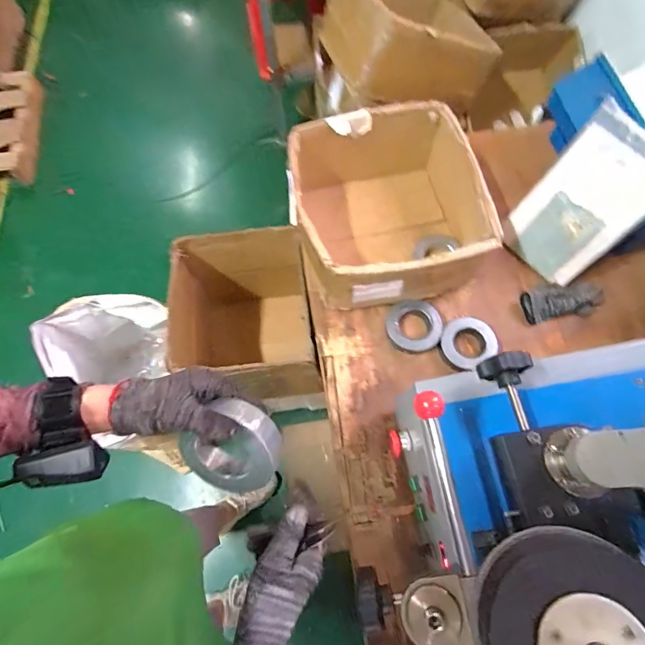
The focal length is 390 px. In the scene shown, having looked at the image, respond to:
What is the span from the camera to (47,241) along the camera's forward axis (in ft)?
5.411

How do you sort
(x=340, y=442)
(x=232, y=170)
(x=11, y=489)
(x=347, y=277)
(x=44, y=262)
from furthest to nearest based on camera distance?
1. (x=232, y=170)
2. (x=44, y=262)
3. (x=11, y=489)
4. (x=340, y=442)
5. (x=347, y=277)

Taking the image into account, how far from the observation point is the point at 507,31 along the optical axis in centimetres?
100.8

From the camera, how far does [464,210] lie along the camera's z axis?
836 millimetres

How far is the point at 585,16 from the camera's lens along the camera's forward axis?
107.2 centimetres

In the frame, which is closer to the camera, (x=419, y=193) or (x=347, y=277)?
(x=347, y=277)

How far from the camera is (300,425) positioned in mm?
1287

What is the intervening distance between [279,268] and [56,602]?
0.743 m

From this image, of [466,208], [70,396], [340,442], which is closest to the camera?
[70,396]

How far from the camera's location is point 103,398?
367mm

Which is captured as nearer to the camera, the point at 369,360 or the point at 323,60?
the point at 369,360

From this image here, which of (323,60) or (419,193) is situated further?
(323,60)

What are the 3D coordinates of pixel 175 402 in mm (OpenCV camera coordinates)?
(-137, 75, 362)

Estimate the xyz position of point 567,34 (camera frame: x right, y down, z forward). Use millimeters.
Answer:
(637, -746, 1023)

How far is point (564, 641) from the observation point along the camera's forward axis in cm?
25.6

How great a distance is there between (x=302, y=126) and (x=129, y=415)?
0.605 meters

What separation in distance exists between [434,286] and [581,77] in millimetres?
520

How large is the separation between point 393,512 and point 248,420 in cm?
40.7

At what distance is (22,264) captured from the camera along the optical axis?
157.5cm

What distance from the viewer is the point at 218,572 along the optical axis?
1.140m

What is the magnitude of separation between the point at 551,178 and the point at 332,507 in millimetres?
994

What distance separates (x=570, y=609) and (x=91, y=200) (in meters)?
2.095

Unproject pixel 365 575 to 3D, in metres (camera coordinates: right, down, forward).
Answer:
(0.048, 0.283, 0.432)
